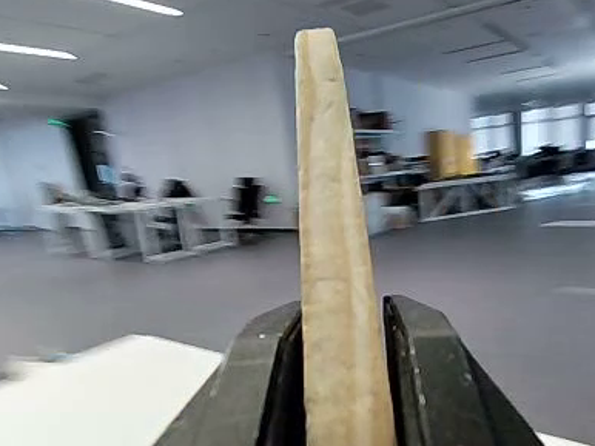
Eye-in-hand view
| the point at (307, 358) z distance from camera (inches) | 2.9 |
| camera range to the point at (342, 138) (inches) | 4.2 |
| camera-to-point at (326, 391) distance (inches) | 2.8 |
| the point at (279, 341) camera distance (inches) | 3.0 |
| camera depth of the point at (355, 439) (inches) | 2.6 |
